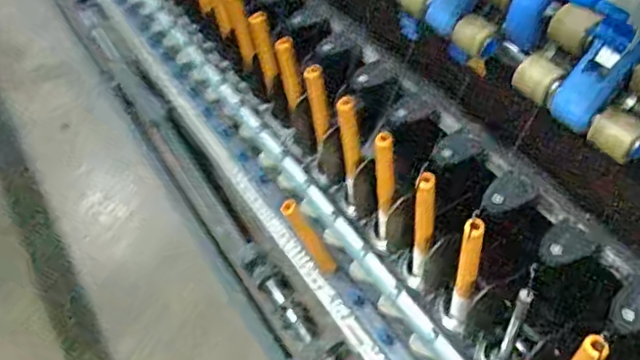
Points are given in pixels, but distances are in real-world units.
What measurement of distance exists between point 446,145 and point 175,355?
46.84 inches

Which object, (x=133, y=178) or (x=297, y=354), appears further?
(x=133, y=178)

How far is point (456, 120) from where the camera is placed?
57.7cm

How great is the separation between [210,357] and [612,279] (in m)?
1.198

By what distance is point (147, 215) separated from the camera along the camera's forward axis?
5.690 feet

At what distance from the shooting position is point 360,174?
0.713 m

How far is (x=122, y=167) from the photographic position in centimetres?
178.7

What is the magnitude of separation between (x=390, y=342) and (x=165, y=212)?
108.9 centimetres

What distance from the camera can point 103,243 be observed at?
170.1cm

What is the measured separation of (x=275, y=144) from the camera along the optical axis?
879 mm

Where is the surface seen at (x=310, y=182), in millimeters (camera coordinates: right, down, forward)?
(-14, 3, 808)

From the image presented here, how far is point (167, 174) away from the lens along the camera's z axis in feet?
5.500

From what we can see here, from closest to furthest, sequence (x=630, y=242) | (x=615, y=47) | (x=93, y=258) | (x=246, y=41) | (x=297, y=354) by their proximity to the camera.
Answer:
(x=615, y=47), (x=630, y=242), (x=246, y=41), (x=297, y=354), (x=93, y=258)

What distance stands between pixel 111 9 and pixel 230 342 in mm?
914

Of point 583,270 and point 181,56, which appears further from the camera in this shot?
point 181,56

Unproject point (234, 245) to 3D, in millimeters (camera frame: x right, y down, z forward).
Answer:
(-230, 176, 1523)

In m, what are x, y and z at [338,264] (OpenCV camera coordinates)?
(0.029, 0.131, 0.876)

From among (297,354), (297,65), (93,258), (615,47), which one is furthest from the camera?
(93,258)

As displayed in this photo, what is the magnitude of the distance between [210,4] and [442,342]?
23.68 inches

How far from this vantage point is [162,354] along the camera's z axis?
1.527 meters

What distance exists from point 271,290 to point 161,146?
1.730 feet

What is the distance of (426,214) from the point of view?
0.590 metres

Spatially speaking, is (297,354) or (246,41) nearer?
(246,41)
